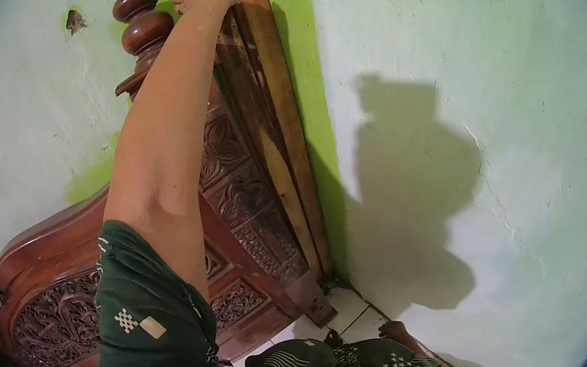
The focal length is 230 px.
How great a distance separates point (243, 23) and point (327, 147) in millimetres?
347

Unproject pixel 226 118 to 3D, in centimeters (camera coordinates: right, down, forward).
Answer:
(-10.7, -10.3, 34.0)

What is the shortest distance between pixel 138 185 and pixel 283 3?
0.405 meters

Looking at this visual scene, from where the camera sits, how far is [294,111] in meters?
0.536

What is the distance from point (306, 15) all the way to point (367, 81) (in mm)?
160

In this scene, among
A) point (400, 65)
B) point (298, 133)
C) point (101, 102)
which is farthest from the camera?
point (298, 133)

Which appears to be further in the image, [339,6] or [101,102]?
[101,102]

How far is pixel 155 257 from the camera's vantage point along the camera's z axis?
0.436 ft

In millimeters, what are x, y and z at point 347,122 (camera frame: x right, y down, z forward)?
(108, -121, 429)

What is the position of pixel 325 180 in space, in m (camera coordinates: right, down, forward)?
(0.094, -0.009, 0.669)

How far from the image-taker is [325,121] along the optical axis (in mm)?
481

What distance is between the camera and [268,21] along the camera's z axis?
0.373 metres

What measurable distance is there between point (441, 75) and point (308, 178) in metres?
0.520

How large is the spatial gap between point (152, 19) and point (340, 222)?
773mm

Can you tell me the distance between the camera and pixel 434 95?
244 millimetres

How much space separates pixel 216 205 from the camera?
1.309 ft

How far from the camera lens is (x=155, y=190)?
0.153 m

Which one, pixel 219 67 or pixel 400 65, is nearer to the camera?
pixel 400 65

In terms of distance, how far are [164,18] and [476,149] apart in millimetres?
493

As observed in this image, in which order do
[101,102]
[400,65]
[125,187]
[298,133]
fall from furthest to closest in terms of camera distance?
[298,133] > [101,102] > [400,65] > [125,187]

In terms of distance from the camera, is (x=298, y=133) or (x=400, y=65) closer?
(x=400, y=65)

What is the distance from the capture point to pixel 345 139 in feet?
1.536

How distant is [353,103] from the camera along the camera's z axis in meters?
0.384
